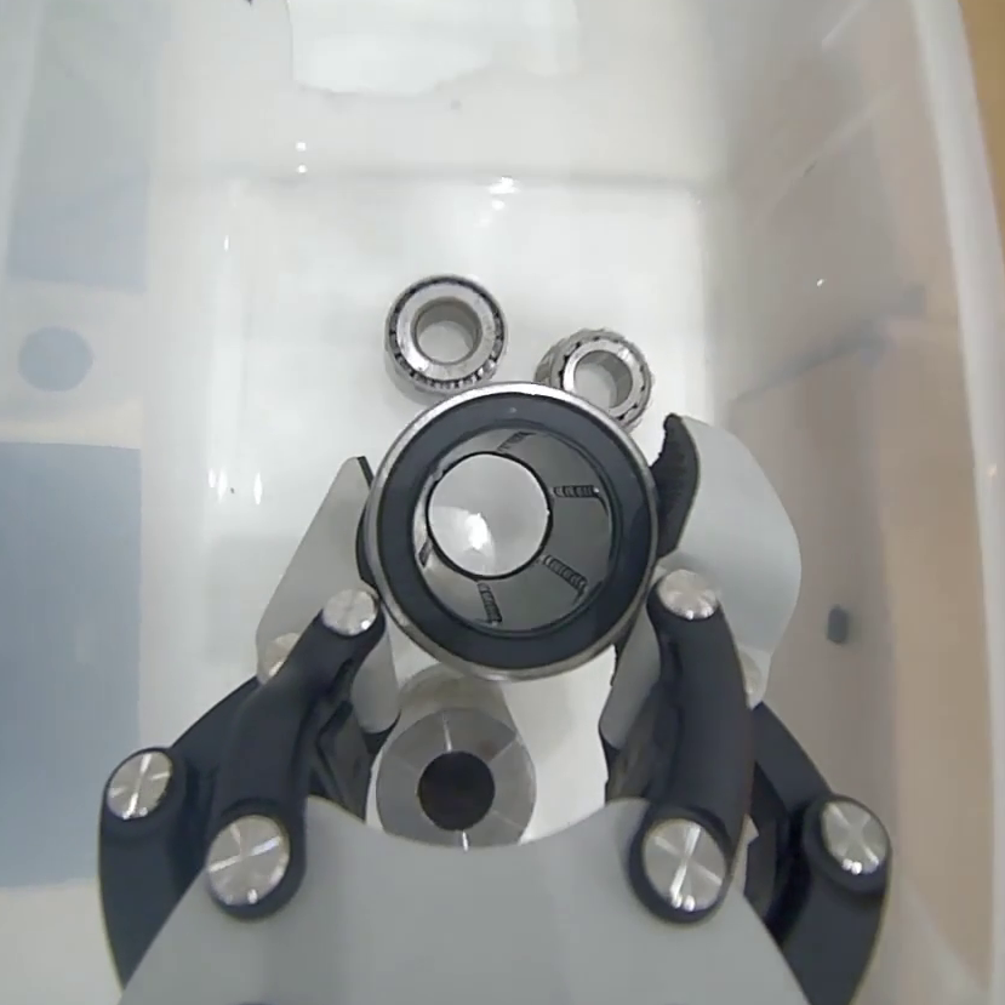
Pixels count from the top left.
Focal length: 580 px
1. In this picture, how far from the camera is the dark bore? [centimeters] Reply in plain English.
Somewhere near 13.6 centimeters.
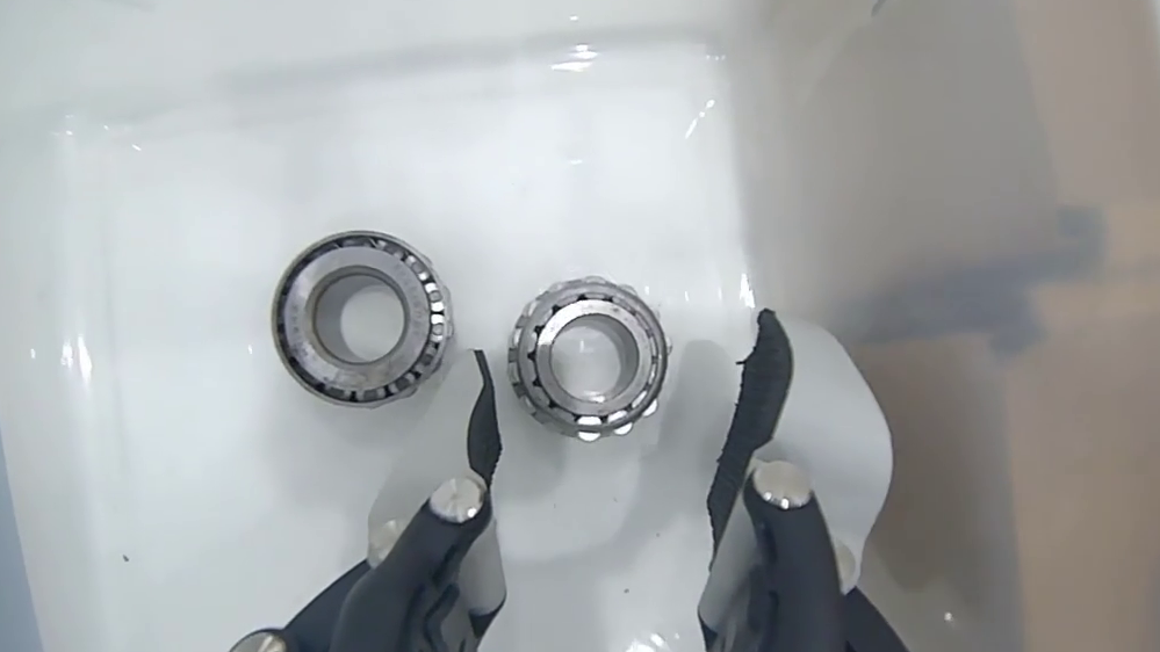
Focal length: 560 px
2. In this picture, how far from the camera is the smaller bearing seen at <589, 355>? [centimeters] Reply in plain English.
Somewhere near 13.2 centimeters.
